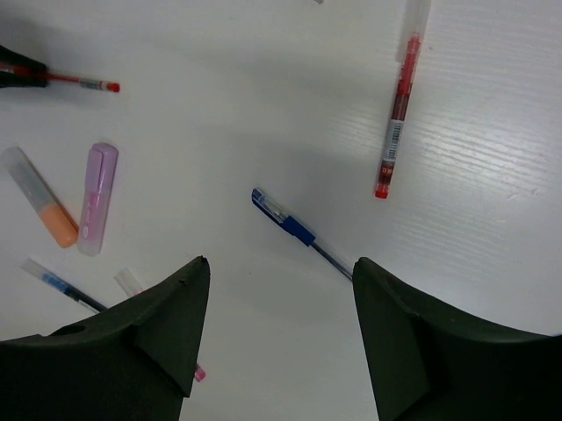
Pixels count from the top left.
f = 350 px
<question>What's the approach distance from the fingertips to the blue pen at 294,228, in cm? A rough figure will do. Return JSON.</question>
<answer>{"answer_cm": 10}</answer>
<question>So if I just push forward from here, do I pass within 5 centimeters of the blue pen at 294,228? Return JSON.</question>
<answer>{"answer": false}</answer>
